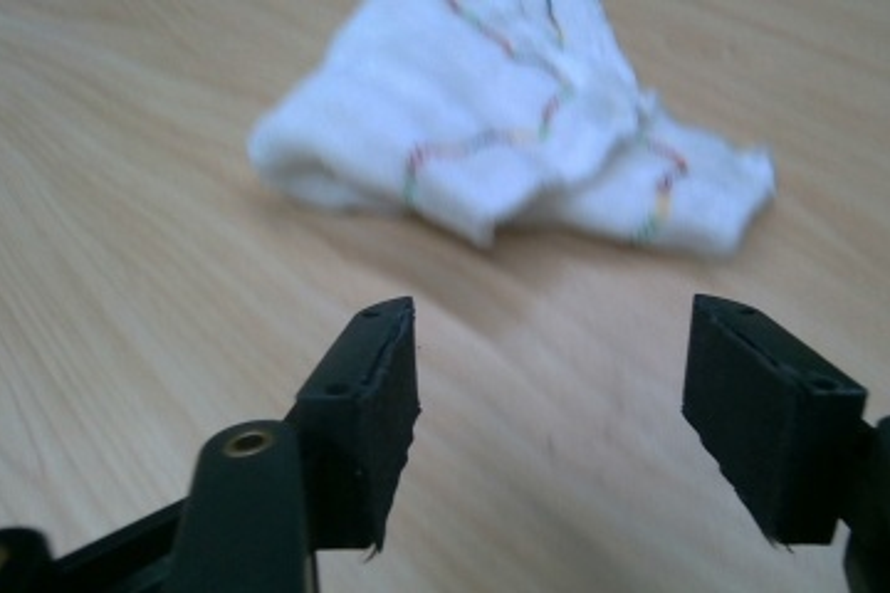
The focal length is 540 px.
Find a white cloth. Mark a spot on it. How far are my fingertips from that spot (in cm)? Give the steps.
Where the fingertips would meet: at (547, 337), depth ≈ 11.2 cm
White cloth: at (473, 117), depth ≈ 20.1 cm
Ahead = object depth - fingertip depth = 20.1 - 11.2 = 8.9 cm
Right of the fingertips ≈ -2.1 cm
Down from the fingertips ≈ -7.6 cm
Straight-line distance = √(ahead² + right² + down²) = √(8.9² + (-2.1)² + (-7.6)²) = 11.9 cm
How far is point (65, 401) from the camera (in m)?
0.163
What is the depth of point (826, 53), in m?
0.252
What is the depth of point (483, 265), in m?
0.189
